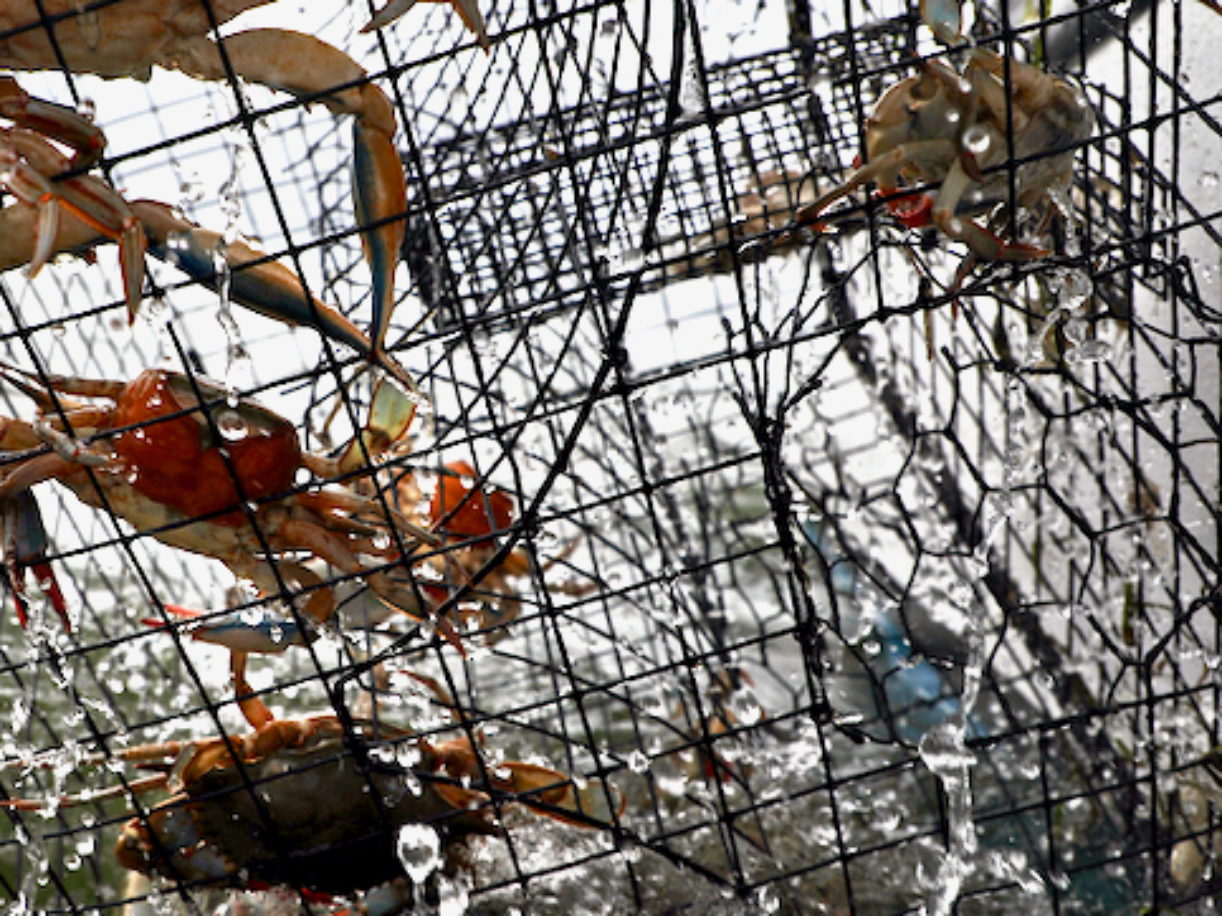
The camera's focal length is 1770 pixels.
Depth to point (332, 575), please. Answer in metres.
0.635 m.
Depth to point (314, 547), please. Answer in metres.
0.623 m.
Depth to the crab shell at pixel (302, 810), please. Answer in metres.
0.669 m.
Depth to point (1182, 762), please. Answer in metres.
0.724 m.
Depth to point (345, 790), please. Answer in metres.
0.668 m.
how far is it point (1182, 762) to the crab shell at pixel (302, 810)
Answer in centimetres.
36.3 cm.
